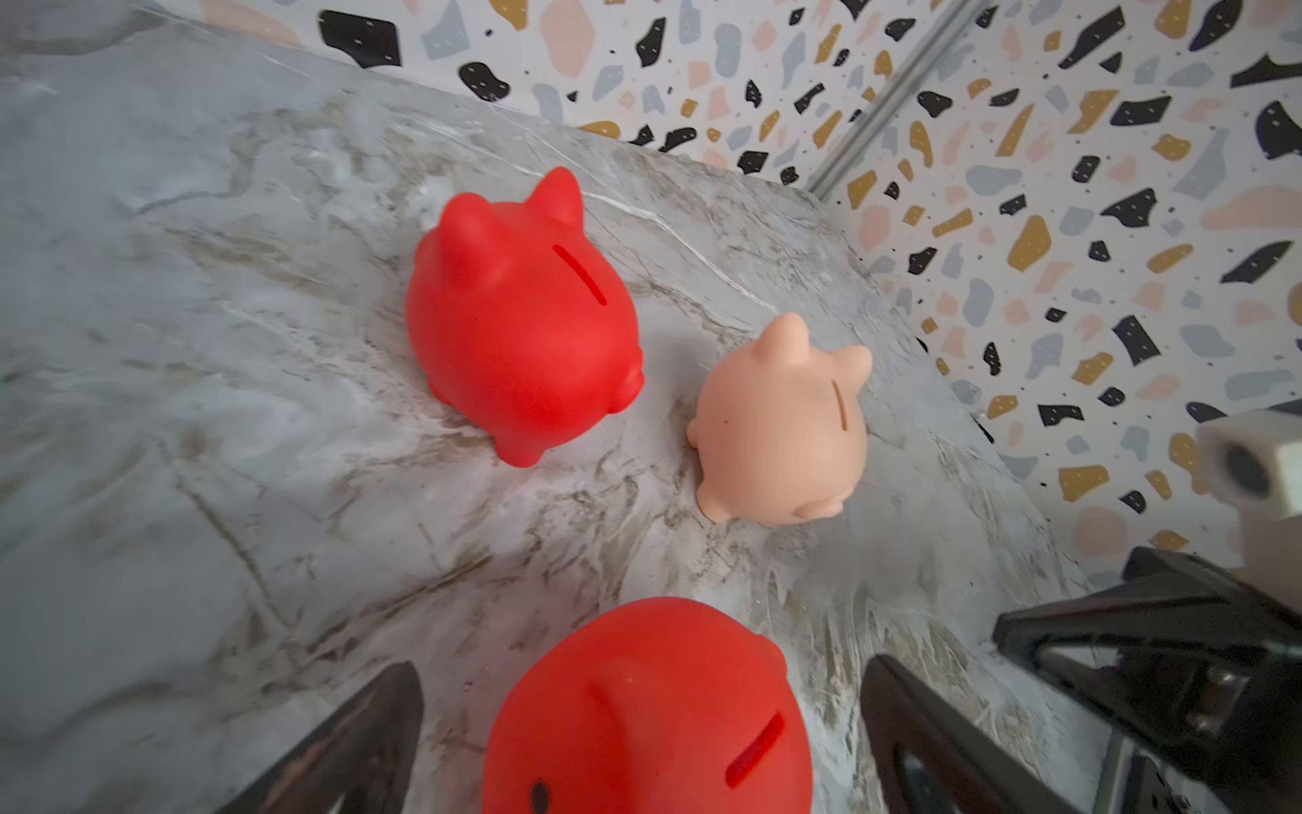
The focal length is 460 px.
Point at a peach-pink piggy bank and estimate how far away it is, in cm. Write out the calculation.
Pixel: (775, 431)
Opposite edges: (772, 526), (784, 314)
Size in the image = sqrt((784 - 772)^2 + (526 - 314)^2) = 212 px
Real size: about 11.8 cm
Distance = focal length * real size / size in the image = 460 * 11.8 / 212 = 25.6 cm
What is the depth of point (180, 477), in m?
0.18
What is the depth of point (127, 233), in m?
0.21
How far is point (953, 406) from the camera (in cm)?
61.2
